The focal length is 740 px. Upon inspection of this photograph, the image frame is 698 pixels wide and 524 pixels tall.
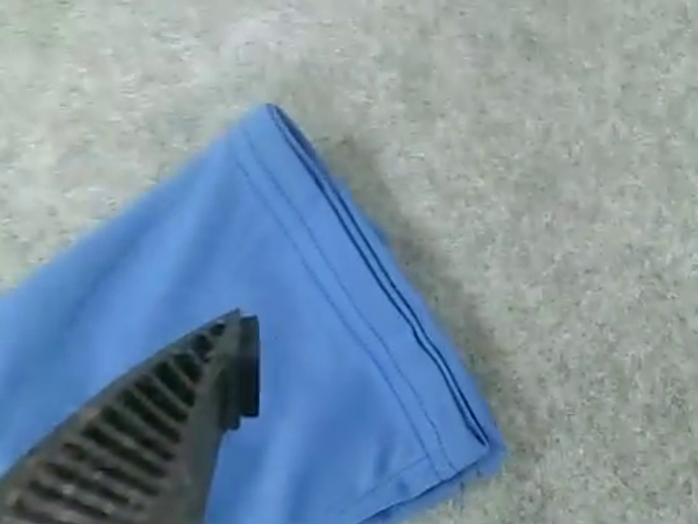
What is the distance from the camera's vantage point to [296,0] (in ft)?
0.960

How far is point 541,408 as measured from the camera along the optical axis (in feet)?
0.896

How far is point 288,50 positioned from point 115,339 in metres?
0.129

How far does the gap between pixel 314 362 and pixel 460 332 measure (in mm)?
56

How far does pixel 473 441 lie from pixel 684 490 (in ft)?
0.262

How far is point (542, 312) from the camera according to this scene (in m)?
0.277

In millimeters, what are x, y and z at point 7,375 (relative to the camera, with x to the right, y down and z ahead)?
(-118, 39, 255)

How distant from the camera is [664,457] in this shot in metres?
0.270

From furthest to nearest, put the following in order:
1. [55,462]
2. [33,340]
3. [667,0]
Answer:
[667,0] > [33,340] > [55,462]

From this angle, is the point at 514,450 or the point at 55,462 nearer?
the point at 55,462

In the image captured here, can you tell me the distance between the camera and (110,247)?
10.22 inches

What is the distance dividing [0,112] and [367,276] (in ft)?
0.534

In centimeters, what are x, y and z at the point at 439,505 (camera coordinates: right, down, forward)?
(3.1, 8.5, 27.0)

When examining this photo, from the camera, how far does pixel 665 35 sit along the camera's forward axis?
0.942 feet

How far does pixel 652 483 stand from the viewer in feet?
0.885

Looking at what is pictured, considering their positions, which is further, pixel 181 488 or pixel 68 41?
pixel 68 41

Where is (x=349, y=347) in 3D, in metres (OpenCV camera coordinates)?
(0.000, 0.029, 0.259)

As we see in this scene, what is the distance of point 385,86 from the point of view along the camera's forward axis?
28.8 cm

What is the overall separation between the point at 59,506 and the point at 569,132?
9.54 inches

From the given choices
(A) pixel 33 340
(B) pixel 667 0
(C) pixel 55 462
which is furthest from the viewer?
(B) pixel 667 0

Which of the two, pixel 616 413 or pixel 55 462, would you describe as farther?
pixel 616 413

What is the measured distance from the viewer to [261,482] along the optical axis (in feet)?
0.818

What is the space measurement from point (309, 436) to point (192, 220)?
8.4 centimetres
